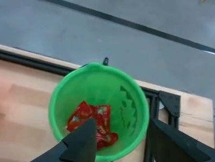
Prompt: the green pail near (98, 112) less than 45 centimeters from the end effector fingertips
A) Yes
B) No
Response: A

